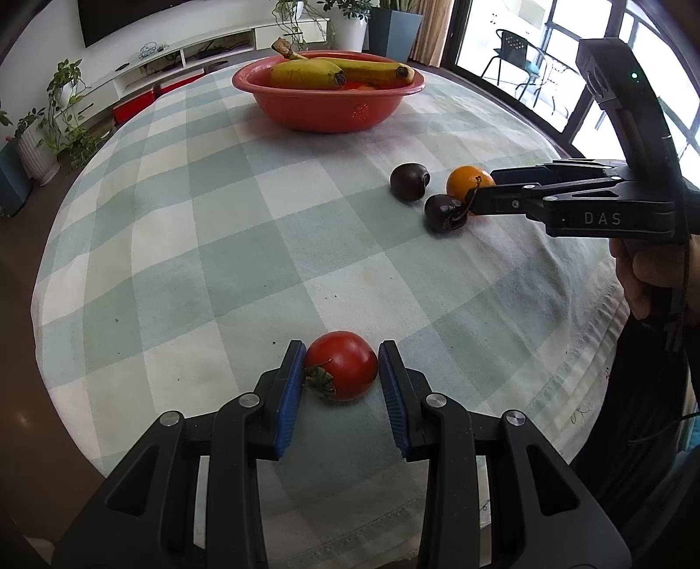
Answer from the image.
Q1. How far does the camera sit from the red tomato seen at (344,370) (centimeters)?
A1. 9.9

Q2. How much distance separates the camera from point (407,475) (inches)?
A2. 3.9

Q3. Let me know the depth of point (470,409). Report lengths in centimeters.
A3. 11.8

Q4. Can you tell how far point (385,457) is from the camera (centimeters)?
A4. 10.5

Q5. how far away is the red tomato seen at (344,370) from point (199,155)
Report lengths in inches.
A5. 9.1

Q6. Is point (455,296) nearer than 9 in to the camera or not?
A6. Yes

